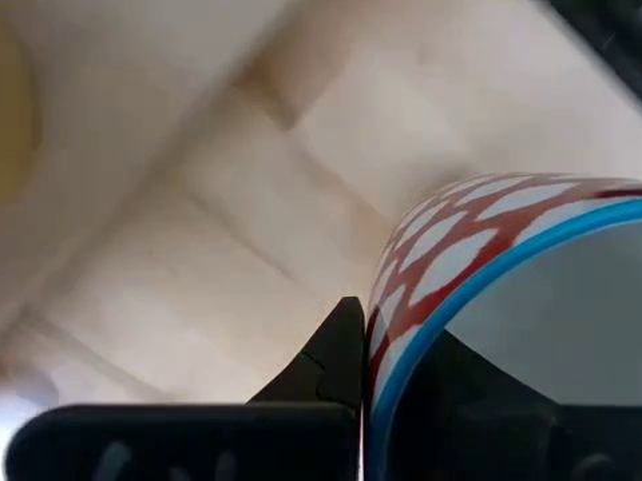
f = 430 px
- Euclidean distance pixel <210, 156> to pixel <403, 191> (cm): 7.5
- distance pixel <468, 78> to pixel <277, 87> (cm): 7.1
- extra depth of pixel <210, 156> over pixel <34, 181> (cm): 4.1
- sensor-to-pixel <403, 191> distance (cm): 16.8
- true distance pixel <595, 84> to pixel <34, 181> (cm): 19.2
